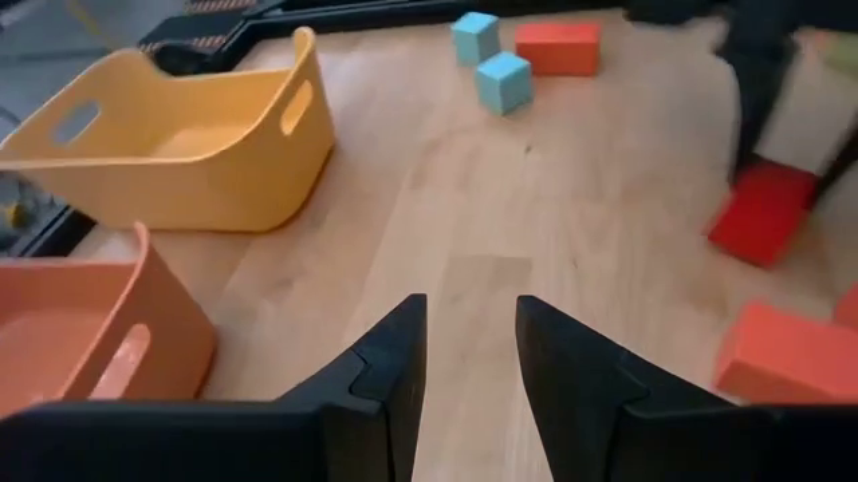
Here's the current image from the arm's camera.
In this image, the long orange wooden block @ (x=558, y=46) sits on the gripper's right.
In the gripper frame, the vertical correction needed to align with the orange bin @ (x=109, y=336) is 1.5 in down.
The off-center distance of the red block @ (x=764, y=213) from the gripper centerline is 5.8 in to the right.
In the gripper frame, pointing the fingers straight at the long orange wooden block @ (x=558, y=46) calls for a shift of 3.3 in to the right and 3.4 in up.
